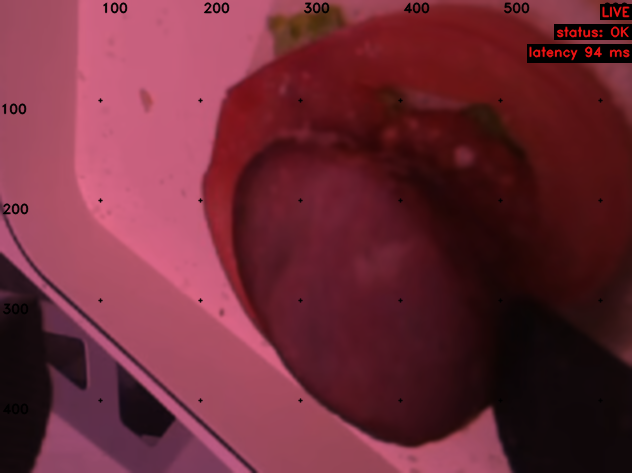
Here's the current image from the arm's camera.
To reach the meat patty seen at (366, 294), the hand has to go right.
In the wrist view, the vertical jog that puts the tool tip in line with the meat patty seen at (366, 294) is 1.0 cm up.
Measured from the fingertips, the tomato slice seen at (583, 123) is 6.0 cm away.
